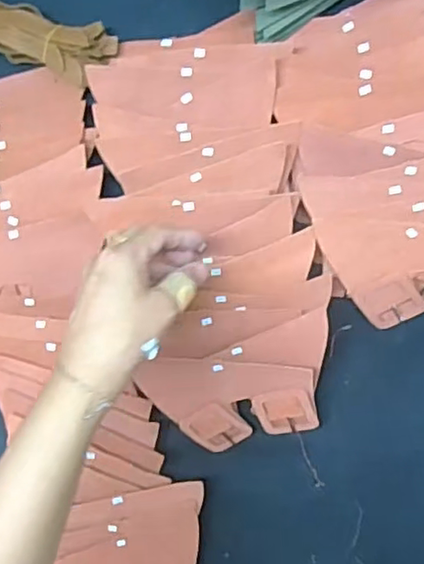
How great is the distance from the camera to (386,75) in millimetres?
488

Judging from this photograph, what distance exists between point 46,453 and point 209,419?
21.1 centimetres

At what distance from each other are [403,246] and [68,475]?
29.5cm

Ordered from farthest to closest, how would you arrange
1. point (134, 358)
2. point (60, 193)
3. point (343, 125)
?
point (60, 193)
point (343, 125)
point (134, 358)

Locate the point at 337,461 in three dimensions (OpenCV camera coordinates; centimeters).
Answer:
(10.8, 15.5, 53.4)

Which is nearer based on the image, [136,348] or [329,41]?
[136,348]

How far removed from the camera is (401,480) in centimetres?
52.3

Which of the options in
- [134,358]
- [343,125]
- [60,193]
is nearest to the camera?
[134,358]

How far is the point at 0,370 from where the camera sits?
1.762 ft

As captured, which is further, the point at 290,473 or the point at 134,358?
the point at 290,473

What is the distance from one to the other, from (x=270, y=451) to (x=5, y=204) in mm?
314

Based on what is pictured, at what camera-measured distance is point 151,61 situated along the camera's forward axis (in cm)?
52.3

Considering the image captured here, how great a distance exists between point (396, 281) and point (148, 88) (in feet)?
0.830

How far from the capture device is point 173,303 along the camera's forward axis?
390 mm

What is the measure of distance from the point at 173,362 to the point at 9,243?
0.582 feet

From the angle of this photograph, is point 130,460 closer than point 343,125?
No

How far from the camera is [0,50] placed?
55.7 cm

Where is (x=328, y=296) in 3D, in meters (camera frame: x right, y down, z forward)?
(0.091, 0.012, 0.489)

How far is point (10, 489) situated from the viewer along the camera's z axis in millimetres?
331

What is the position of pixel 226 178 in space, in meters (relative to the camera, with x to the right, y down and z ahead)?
(0.012, -0.081, 0.490)

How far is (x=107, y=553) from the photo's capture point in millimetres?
535

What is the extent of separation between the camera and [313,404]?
507mm

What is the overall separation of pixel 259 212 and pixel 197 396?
0.534 ft
